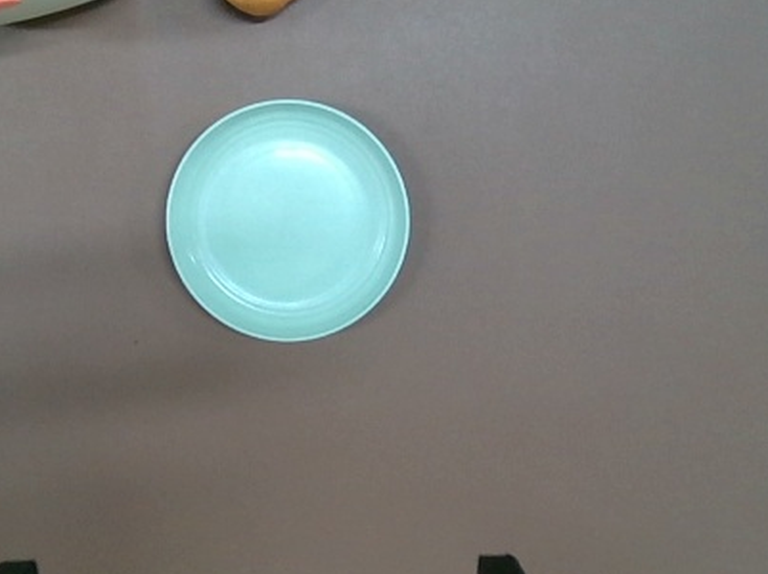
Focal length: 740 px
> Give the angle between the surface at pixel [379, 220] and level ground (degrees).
~14 degrees
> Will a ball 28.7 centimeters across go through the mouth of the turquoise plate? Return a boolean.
False
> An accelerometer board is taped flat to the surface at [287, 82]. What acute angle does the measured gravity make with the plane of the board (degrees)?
~90 degrees
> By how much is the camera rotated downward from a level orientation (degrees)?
~75 degrees
